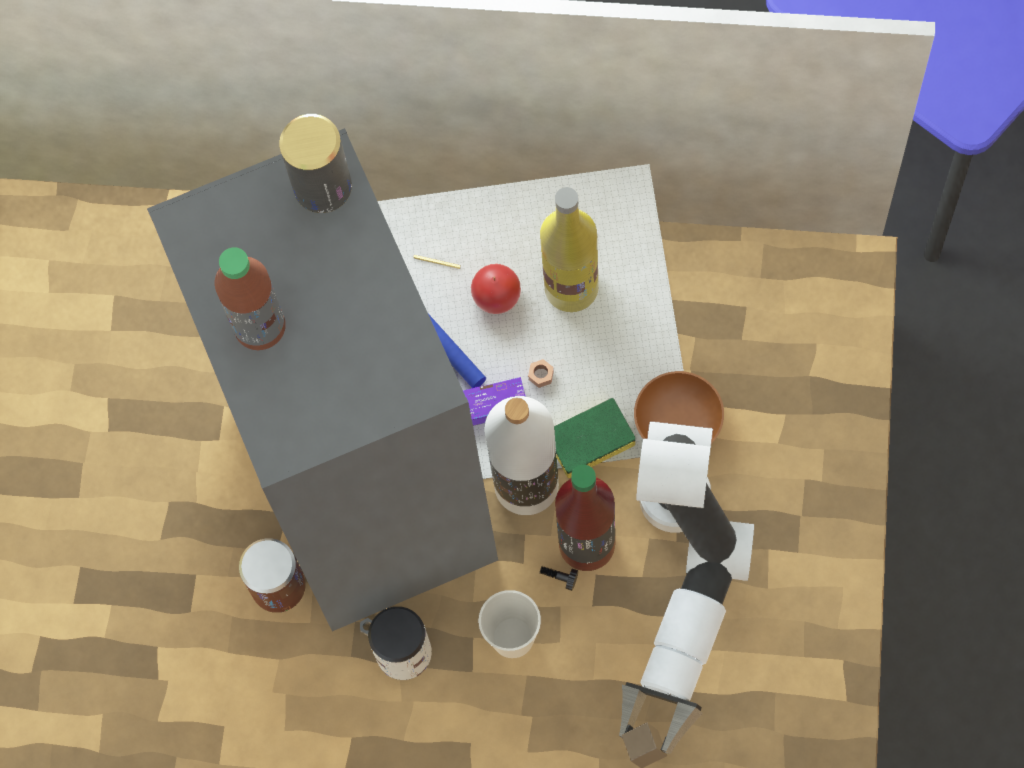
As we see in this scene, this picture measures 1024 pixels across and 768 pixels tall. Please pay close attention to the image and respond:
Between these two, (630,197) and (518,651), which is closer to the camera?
(518,651)

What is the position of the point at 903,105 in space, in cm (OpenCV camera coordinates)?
(54.3, -38.7, 322.2)

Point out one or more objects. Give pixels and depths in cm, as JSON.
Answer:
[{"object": "block", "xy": [643, 745], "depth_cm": 288.8}]

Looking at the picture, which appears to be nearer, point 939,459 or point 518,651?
point 518,651

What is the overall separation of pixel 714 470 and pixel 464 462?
22.18 inches

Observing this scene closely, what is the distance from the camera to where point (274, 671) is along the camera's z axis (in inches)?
121.43

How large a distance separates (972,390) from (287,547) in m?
1.424

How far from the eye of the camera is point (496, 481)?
120.43 inches

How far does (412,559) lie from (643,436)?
387 millimetres

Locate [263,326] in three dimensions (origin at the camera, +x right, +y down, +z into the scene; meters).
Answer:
(-0.267, -0.062, 2.493)

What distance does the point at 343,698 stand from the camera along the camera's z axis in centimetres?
306.8

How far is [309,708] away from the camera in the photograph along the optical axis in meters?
3.065

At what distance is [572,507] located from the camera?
2911 millimetres

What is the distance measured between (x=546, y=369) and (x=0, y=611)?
2.656 feet

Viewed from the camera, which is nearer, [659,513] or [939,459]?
[659,513]

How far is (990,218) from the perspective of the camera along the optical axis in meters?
4.048

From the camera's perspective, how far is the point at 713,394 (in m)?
3.162

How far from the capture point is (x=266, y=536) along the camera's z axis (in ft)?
10.330
